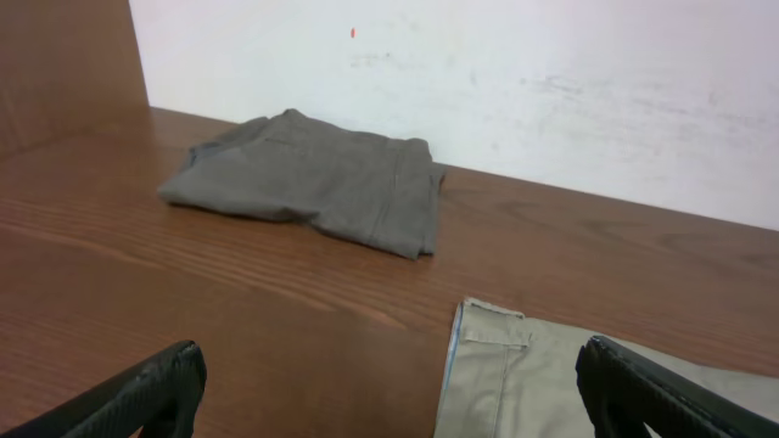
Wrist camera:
In the pointing direction, the distance still to close between the jaws and the khaki cloth located at column 509, row 391 is 11.3cm.
You point straight at the khaki cloth located at column 509, row 391 after moving 7.8cm to the right and 14.4cm down.
